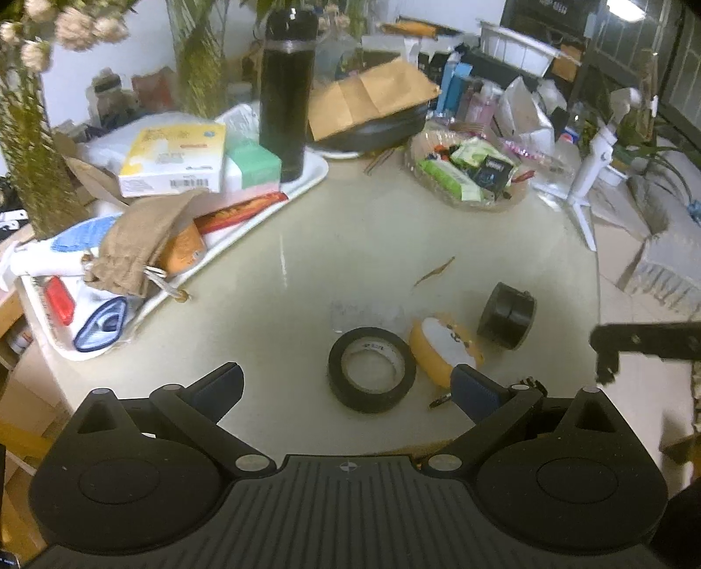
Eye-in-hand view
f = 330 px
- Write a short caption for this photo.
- A robot gripper reaches over a cluttered table with rolls of tape, a tray of odds and ends, and vases of flowers.
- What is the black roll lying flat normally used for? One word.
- Sticking
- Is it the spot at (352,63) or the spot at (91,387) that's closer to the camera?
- the spot at (91,387)
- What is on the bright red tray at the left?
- The tray at the left is white, not red, and it holds boxes, a brown cloth-like pouch and other small items.
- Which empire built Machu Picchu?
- Machu Picchu was built by the Inca Empire.
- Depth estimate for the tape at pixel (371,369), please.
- roughly 27.7 cm
